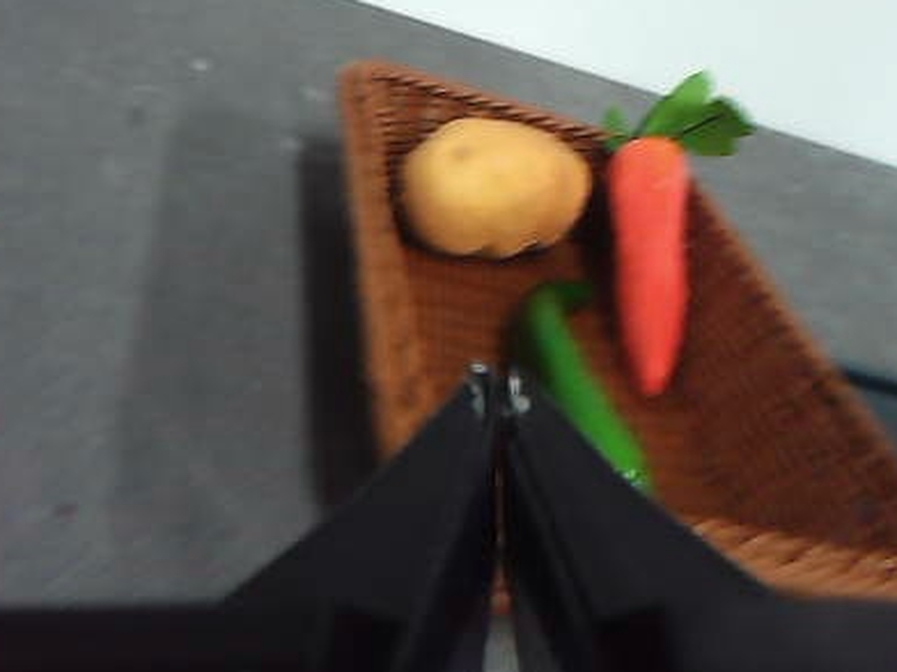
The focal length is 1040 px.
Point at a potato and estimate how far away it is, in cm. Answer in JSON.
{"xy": [489, 186], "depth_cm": 44.4}
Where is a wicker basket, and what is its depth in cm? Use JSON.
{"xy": [769, 457], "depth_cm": 39.2}
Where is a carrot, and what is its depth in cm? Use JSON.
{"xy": [693, 122], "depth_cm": 52.4}
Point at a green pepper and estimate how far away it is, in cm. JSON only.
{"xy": [551, 352], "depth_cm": 38.2}
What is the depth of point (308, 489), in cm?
32.7
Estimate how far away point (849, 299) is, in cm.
65.2
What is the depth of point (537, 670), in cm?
10.0
